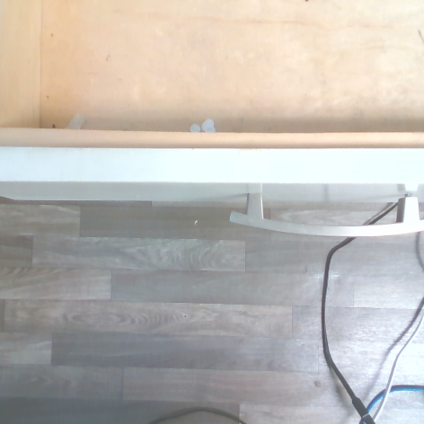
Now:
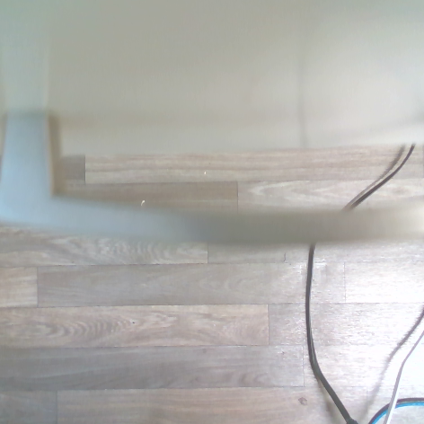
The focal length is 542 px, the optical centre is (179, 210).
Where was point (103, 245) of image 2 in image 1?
[163, 254]
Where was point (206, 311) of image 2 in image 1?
[242, 309]
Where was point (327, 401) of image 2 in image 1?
[337, 385]
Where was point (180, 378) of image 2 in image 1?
[220, 362]
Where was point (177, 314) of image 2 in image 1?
[220, 311]
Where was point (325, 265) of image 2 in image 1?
[338, 277]
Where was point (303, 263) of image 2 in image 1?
[320, 274]
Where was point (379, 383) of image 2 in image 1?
[378, 371]
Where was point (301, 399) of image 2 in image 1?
[316, 382]
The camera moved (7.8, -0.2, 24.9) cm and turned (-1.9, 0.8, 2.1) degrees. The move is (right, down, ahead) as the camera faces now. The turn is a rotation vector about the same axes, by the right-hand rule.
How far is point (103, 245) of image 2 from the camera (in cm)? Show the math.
Match in image 1: (163, 254)
Lens distortion: small
With the camera's turn undone = (163, 254) rotated by (1.9, -0.8, -2.1) degrees = (157, 237)
Disparity in x = 157 - 103 = 54 px
Pixels from centre = 157 - 179 = -22 px
Depth = (focal length * move right - pixels from centre * move ahead) / disparity = (542 * 7.8 - (-22) * 24.9) / 54 = (4227.6 - (-547.8)) / 54 = 4775.4 / 54 = 88.4 cm
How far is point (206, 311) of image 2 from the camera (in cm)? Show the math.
Match in image 1: (242, 309)
Lens distortion: small
With the camera's turn undone = (242, 309) rotated by (1.9, -0.8, -2.1) degrees = (237, 288)
Disparity in x = 237 - 206 = 31 px
Pixels from centre = 237 - 179 = 58 px
Depth = (focal length * move right - pixels from centre * move ahead) / disparity = (542 * 7.8 - 58 * 24.9) / 31 = (4227.6 - 1444.2) / 31 = 2783.4 / 31 = 89.8 cm
